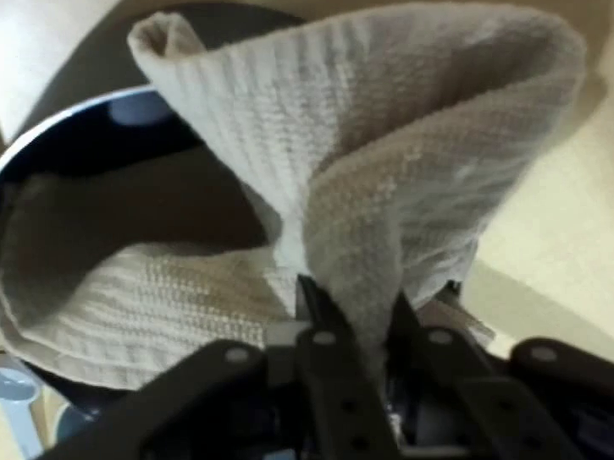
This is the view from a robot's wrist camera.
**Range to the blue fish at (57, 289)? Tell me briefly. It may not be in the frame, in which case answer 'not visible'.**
not visible

